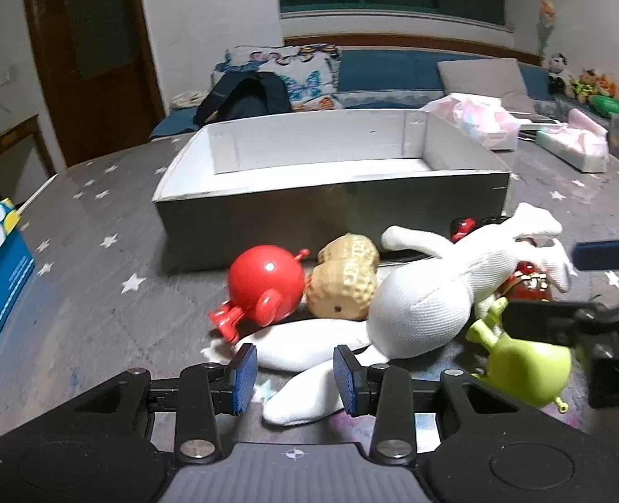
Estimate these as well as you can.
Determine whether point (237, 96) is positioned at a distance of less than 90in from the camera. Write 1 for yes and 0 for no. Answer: 1
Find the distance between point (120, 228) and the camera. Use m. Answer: Looks like 0.345m.
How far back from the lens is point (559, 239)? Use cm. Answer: Maybe 27.0cm.
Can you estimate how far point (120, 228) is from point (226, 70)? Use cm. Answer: ~155.1cm
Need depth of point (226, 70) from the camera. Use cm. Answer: The depth is 156.2cm.
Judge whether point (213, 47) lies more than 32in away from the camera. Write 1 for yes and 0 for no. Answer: 1
